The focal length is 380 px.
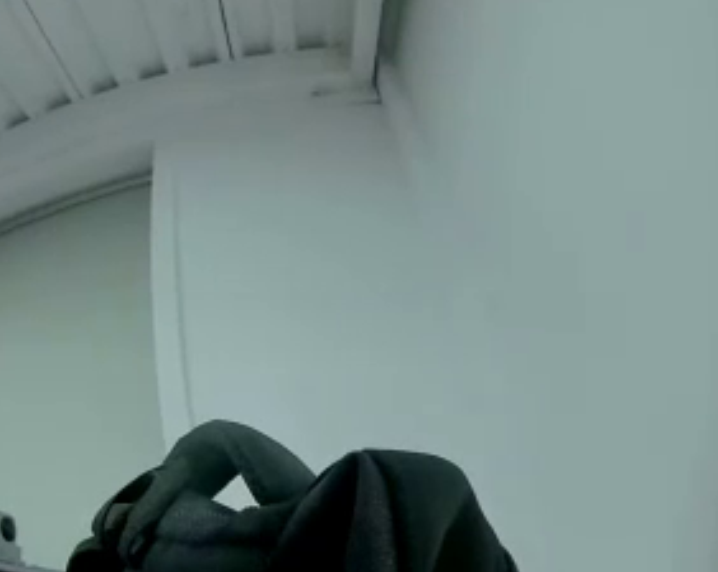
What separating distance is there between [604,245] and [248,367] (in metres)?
0.994

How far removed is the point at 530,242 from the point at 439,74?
690mm

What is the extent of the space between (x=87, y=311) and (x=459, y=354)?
1.401 metres

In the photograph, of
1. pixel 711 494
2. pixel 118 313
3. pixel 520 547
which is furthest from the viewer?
pixel 118 313

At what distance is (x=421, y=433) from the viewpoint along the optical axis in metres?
1.089

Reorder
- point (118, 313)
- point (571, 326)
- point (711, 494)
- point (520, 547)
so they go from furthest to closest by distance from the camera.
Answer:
point (118, 313) > point (520, 547) > point (571, 326) > point (711, 494)

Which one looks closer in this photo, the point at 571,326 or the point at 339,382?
the point at 571,326

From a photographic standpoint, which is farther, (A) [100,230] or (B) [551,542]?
(A) [100,230]

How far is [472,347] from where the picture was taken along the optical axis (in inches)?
44.81

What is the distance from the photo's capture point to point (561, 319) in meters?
0.741

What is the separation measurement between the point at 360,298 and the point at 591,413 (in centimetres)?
79.2

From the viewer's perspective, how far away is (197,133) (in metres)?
1.561

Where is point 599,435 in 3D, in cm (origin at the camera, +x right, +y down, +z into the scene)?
(46.7, 26.6, 62.2)

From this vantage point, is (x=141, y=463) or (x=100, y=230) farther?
(x=100, y=230)

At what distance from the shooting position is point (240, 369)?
115.3 cm

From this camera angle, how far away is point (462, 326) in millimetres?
1188

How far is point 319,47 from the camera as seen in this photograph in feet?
5.544

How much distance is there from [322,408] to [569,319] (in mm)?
733

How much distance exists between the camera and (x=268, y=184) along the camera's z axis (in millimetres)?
1453

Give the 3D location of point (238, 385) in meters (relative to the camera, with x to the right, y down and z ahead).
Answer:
(-0.374, 0.290, 1.132)

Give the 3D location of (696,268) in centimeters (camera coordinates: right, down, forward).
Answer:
(45.7, -5.4, 43.6)

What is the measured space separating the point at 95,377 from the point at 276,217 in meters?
0.878

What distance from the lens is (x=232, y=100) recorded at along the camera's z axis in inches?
62.78
